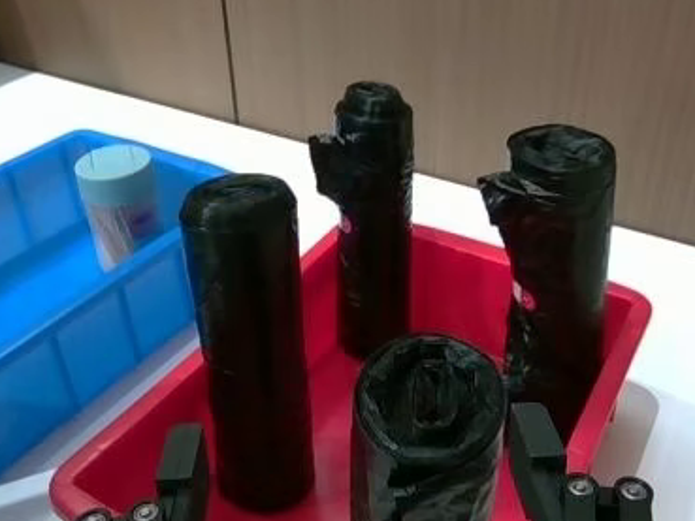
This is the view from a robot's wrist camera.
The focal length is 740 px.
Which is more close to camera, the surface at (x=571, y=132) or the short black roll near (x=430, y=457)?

short black roll near (x=430, y=457)

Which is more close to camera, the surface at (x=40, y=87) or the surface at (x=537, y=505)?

surface at (x=537, y=505)

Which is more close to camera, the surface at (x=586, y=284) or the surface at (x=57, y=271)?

surface at (x=586, y=284)

